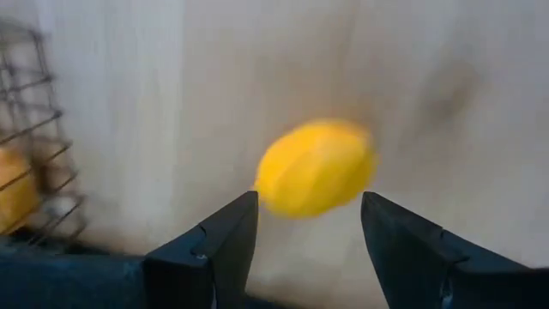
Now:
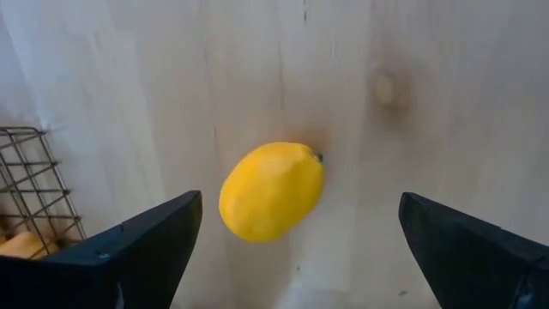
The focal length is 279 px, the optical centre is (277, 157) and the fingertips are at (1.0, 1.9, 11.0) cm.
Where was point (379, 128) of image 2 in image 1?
[427, 112]
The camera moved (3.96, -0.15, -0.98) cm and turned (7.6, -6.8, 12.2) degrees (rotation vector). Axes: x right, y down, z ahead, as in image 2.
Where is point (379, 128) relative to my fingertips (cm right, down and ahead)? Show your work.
Same point in image 1: (427, 112)
Lens distortion: small
Without the rotation = (427, 112) rotated by (-7.6, 6.8, -12.2) degrees = (459, 112)
Disparity in x = 459 − 379 = 80 px
Pixels from centre = 459 − 277 = 182 px
Depth = (focal length × move right − pixels from centre × move ahead) ÷ disparity = (279 × 3.96 − 182 × (-0.98)) ÷ 80 = (1104.84 − (-178.36)) ÷ 80 = 1283.2 ÷ 80 = 16.0 cm
Right of the camera = (x − centre x) × depth ÷ focal length = (379 − 277) × 16.0 ÷ 279 = 5.8 cm
Down from the camera = (y − centre y) × depth ÷ focal length = (128 − 157) × 16.0 ÷ 279 = -1.7 cm
From the fingertips = (right, down, depth) − fingertips = (5.8, -1.7, 16.0) − (1.0, 1.9, 11.0) = (4.8, -3.6, 5.0) cm
Is that point where the fingertips would close? no
